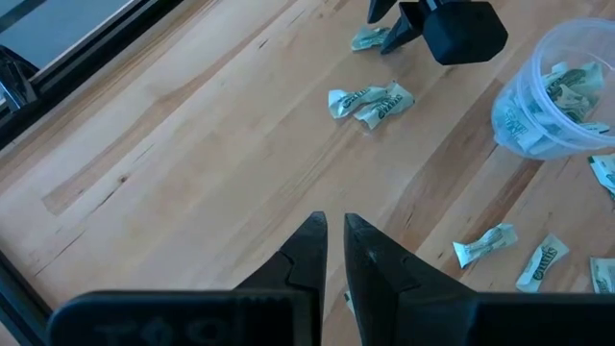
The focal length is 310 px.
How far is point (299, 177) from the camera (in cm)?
29.9
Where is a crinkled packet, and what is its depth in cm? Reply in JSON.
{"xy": [396, 102], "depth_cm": 31.2}
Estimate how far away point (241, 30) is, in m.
0.341
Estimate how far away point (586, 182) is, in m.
0.300
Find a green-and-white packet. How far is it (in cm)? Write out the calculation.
Pixel: (498, 238)
Opposite edges: (457, 255), (514, 232)
Size in the image = √((514 − 457)² + (255 − 232)²) = 61 px
Actual size ≈ 5.6 cm
Depth = focal length × actual size / size in the image = 310 × 5.6 / 61 = 28.5 cm
